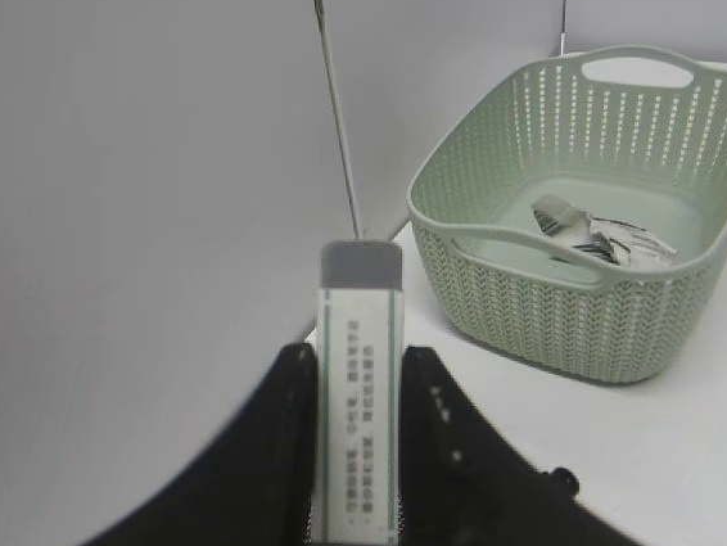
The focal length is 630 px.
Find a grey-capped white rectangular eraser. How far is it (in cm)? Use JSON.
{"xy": [359, 389], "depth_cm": 10.3}
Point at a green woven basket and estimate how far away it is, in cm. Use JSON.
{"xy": [549, 288], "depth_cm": 29.5}
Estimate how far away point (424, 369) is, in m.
0.104
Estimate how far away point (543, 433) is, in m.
0.311
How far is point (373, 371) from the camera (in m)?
0.104
